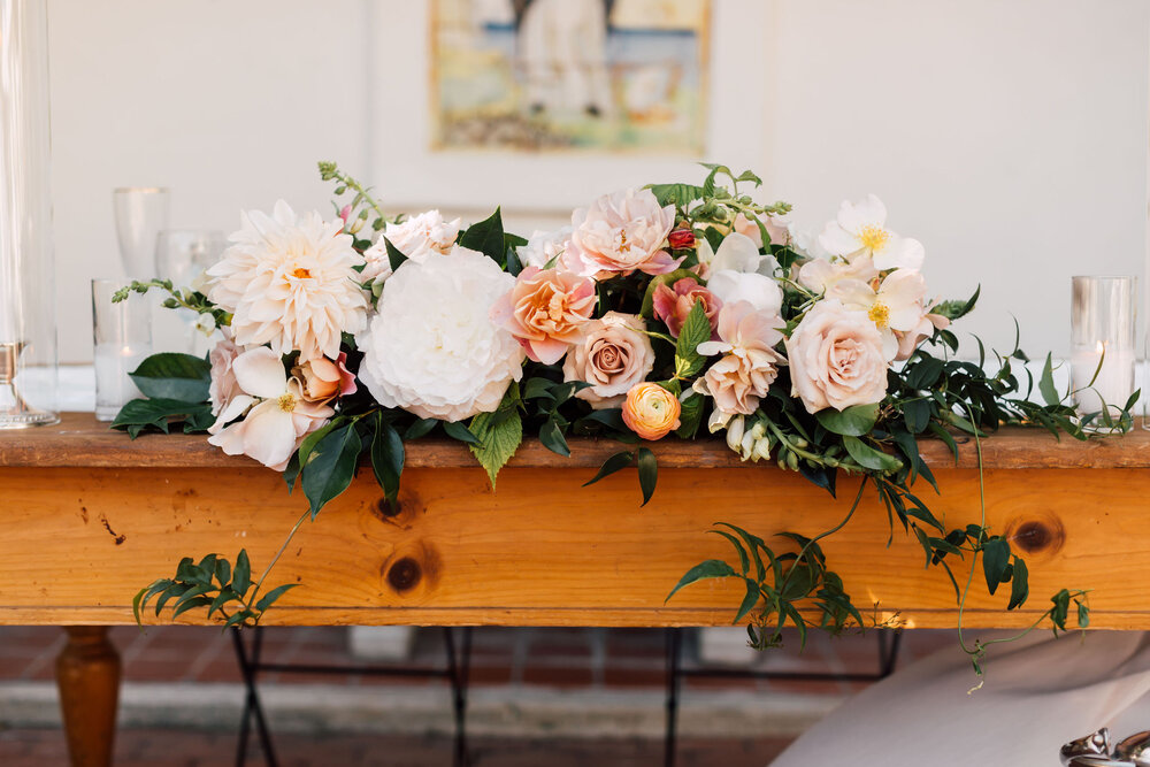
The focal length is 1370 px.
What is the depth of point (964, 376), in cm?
123.5
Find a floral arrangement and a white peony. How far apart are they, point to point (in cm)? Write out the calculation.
Floral arrangement: at (597, 363), depth ≈ 114.3 cm
White peony: at (441, 338), depth ≈ 111.1 cm
Difference across the image ≈ 12.9 cm
Depth difference = 114.3 − 111.1 = 3.2 cm
Total distance = √(difference across the image² + depth difference²) = √(12.9² + 3.2²) = 13.3 cm
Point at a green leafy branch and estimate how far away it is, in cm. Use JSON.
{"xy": [212, 590], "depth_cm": 113.8}
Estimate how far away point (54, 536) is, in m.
1.196
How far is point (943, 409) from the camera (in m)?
1.175
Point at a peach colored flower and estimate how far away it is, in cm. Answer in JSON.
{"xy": [266, 412], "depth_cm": 113.3}
